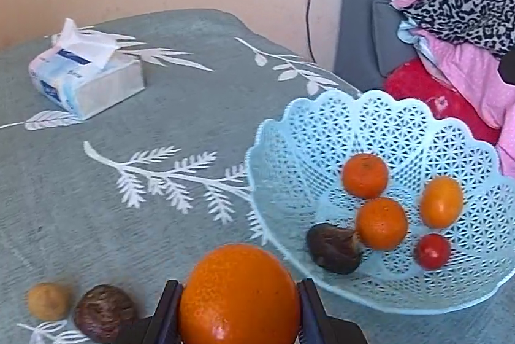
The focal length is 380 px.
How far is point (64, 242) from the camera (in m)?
0.27
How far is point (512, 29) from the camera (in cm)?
94.4
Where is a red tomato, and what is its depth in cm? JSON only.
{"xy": [432, 252], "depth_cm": 24.3}
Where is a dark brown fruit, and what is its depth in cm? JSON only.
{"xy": [105, 308], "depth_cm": 20.9}
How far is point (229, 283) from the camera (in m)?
0.10
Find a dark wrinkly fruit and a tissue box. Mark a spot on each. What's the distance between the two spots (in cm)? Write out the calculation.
Dark wrinkly fruit: pixel (333, 247), depth: about 23.8 cm
Tissue box: pixel (71, 80), depth: about 35.8 cm
Difference in the image plane: about 28.3 cm
Depth difference = 35.8 - 23.8 = 12.0 cm
Straight-line distance = sqrt(difference in the image plane^2 + depth difference^2) = sqrt(28.3^2 + 12.0^2) = 30.7 cm
